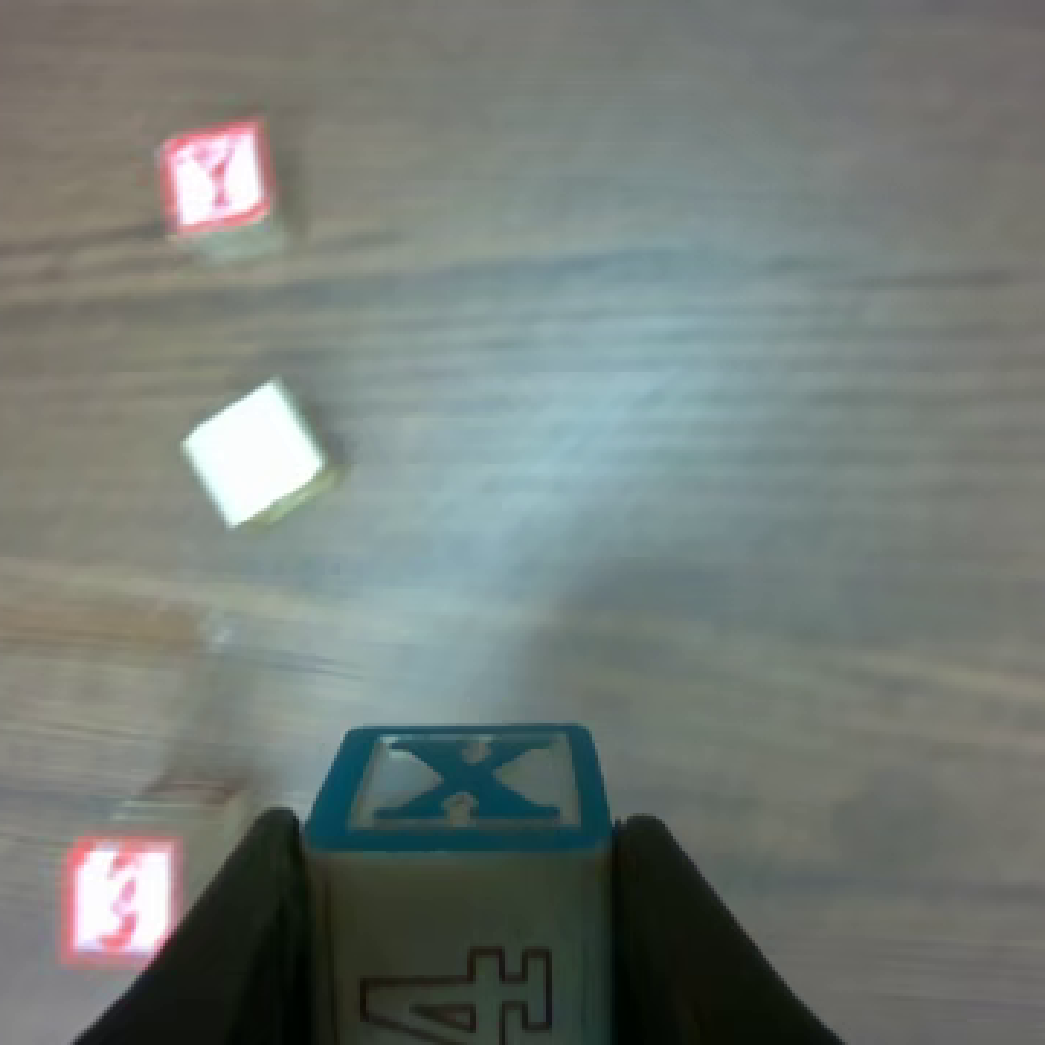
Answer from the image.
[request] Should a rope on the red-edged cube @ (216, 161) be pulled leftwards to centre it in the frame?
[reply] no
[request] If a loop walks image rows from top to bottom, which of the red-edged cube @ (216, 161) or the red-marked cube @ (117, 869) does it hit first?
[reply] the red-edged cube
